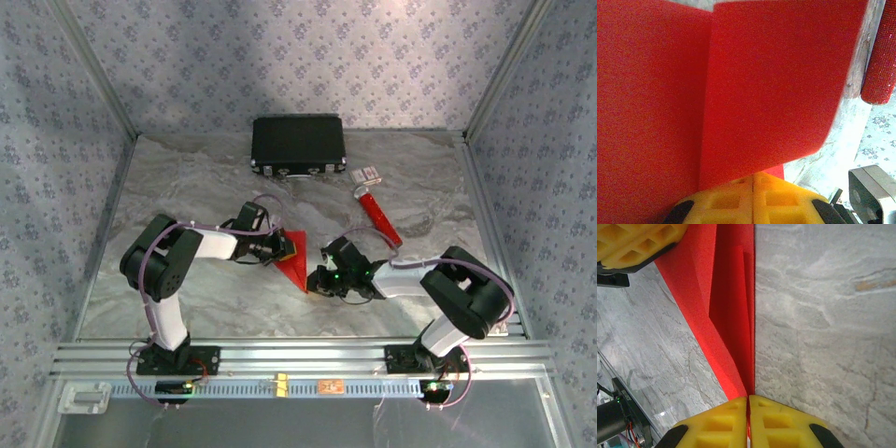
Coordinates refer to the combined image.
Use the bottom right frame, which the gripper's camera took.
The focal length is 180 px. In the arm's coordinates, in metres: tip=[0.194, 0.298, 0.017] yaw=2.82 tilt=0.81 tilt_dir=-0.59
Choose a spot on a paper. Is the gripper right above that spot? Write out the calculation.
Paper: pixel (730, 308)
Where the gripper would land: (753, 403)
Offset right in the image ≈ -0.012 m
Offset up in the image ≈ 0.049 m
Image right, in the arm's axes = (cos(yaw), sin(yaw)) = (cos(2.82), sin(2.82)) = (-0.949, 0.316)
Image up, in the arm's axes = (-sin(yaw), cos(yaw)) = (-0.316, -0.949)
Move = offset right × image right + offset up × image up = -0.012 × (-0.949, 0.316) + 0.049 × (-0.316, -0.949) = (-0.004, -0.050) m
Target = tip + move = (0.194, 0.298) + (-0.004, -0.050) = (0.190, 0.248) m
Length of the move = √((-0.004)² + (-0.050)²) = 0.050 m
Lined up (within 0.02 m)? 0.050 ≥ 0.02, so no
